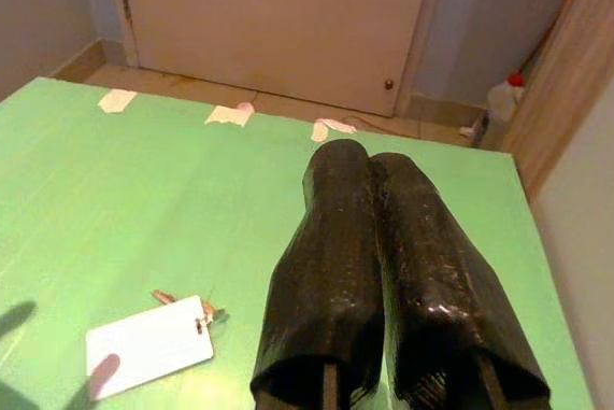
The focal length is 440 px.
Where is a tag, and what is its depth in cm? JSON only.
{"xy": [150, 347], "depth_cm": 29.7}
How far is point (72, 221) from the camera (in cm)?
37.1
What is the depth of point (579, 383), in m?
0.31
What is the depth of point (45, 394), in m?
0.27
